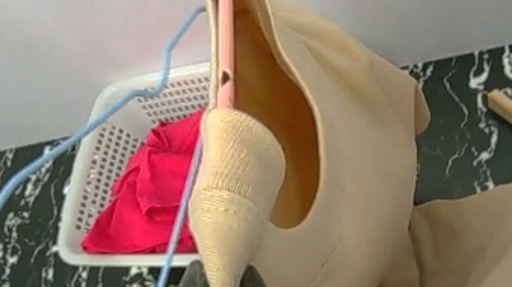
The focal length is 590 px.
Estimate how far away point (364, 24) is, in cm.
68.7
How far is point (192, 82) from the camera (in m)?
0.773
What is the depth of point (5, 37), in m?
0.753
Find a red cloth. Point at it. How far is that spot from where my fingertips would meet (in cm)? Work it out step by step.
Where the fingertips would meet: pixel (227, 268), depth ≈ 14.9 cm
Red cloth: pixel (135, 222), depth ≈ 69.7 cm
Ahead = object depth - fingertip depth = 69.7 - 14.9 = 54.8 cm
Right of the fingertips ≈ -11.5 cm
Down from the fingertips ≈ 1.8 cm
Total distance = √(ahead² + right² + down²) = √(54.8² + (-11.5)² + 1.8²) = 56.0 cm
